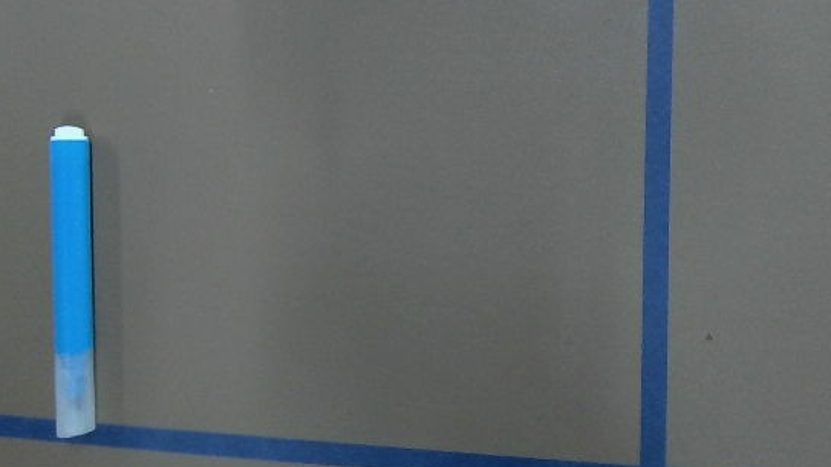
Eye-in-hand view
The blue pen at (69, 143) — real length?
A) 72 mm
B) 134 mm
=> B
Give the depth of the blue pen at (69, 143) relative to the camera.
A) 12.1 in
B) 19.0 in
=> A
